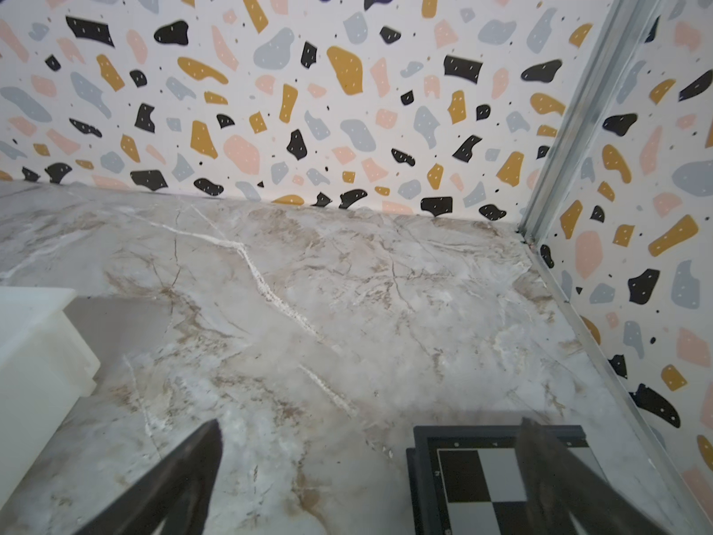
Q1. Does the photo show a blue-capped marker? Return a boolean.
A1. False

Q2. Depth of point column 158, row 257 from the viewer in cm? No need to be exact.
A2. Around 38 centimeters

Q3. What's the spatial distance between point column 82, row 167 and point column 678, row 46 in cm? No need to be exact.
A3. Around 84 centimeters

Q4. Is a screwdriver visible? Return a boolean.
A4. False

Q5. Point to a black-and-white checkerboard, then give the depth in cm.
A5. column 481, row 477, 19 centimeters

